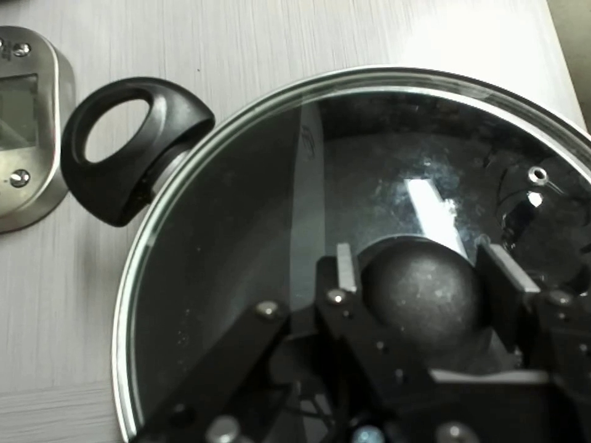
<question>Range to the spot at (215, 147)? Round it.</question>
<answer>around 0.23m</answer>
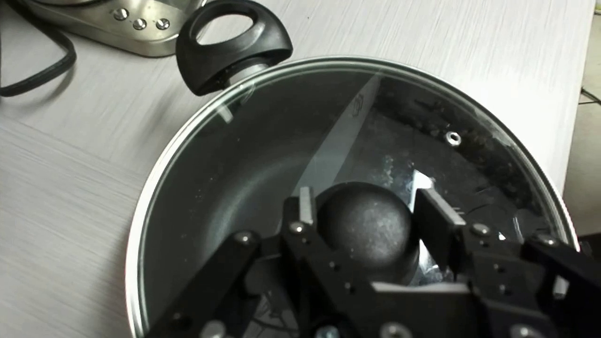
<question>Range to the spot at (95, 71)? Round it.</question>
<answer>around 0.37m</answer>
